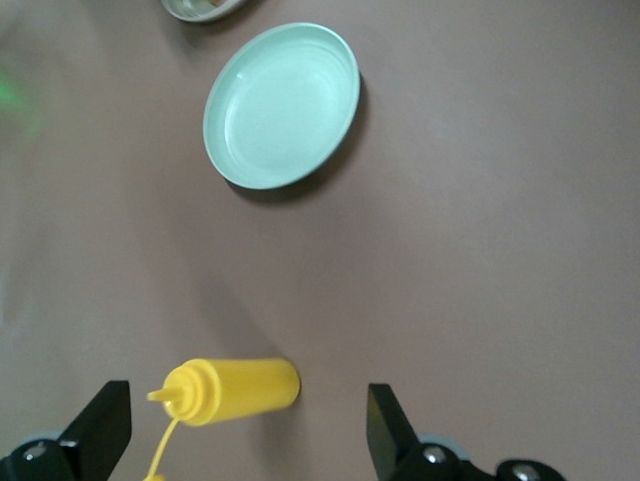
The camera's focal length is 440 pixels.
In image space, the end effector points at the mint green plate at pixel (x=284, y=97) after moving up.
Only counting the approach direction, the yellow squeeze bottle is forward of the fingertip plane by 0.148 m.
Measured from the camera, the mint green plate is 0.508 m away.
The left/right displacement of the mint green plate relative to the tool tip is 0.018 m right.
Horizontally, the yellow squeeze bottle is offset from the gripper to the left.
